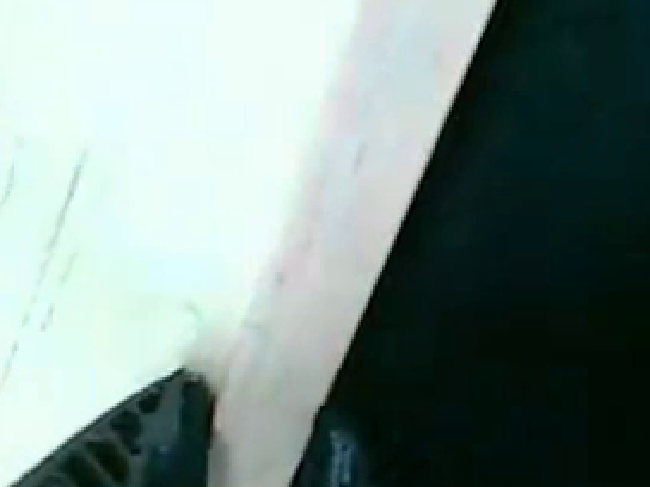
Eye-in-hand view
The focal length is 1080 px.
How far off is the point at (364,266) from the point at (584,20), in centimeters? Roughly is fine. 3
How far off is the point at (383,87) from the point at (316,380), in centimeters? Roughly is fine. 4
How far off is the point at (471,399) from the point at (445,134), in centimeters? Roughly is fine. 3
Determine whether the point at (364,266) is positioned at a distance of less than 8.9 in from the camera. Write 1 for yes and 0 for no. 1
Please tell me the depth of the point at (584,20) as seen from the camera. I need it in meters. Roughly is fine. 0.10
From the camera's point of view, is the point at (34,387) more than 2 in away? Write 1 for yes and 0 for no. 1
